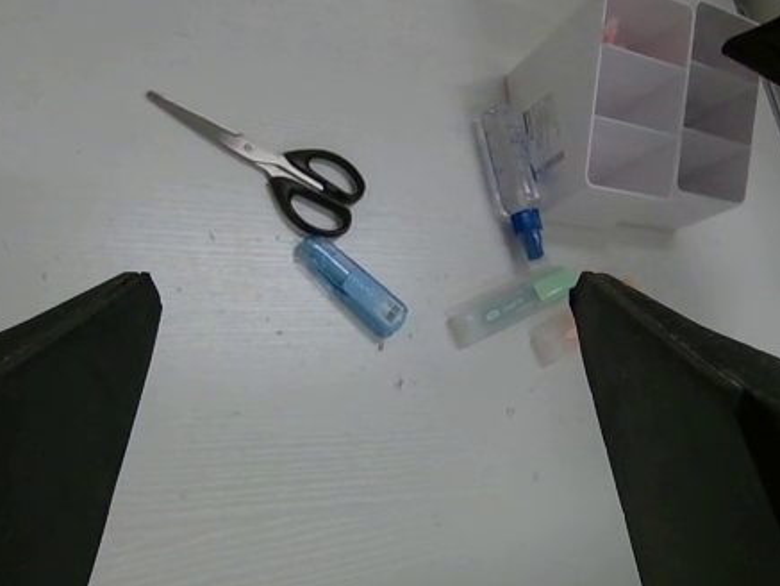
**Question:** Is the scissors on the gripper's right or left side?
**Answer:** left

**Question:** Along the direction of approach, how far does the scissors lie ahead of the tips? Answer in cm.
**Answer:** 22.8

